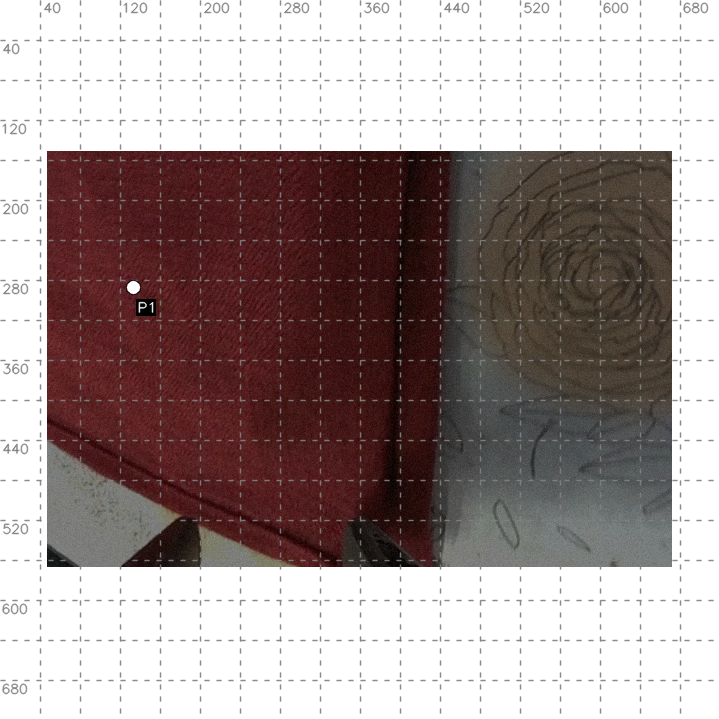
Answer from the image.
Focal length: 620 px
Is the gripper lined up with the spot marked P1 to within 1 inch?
No.

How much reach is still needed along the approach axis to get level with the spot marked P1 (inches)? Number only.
2

